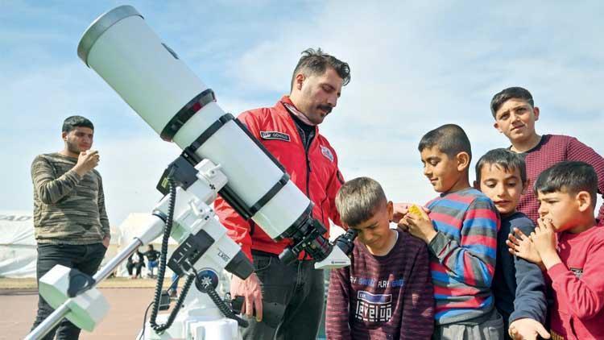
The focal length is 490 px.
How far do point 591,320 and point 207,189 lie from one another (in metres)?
1.63

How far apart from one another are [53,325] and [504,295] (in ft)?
6.03

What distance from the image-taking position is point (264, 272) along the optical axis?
260 cm

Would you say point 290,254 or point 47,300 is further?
point 290,254

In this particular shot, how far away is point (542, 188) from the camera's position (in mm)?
2258

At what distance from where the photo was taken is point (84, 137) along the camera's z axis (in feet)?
13.2

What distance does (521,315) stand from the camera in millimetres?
1965

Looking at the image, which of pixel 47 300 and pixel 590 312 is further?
pixel 590 312

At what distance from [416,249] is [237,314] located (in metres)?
0.84

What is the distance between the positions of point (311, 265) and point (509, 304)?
1066mm

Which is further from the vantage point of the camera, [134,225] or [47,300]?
[134,225]

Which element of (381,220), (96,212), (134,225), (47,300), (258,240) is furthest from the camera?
(134,225)

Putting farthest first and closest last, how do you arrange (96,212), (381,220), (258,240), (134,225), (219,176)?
(134,225), (96,212), (258,240), (381,220), (219,176)

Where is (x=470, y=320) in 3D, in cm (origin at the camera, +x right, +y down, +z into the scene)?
(71, 63, 207)

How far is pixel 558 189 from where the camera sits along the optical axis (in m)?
2.19

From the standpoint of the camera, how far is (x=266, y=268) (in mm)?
2604

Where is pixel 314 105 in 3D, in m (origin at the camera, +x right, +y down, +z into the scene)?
(0.07, -0.38, 2.87)

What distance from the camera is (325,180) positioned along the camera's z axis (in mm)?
2957

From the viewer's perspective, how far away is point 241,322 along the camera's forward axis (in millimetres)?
1689

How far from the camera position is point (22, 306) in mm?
8852

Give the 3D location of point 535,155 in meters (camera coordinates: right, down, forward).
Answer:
(1.42, -0.09, 3.00)

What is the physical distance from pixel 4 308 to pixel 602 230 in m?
9.23

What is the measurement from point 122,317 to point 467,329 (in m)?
6.81
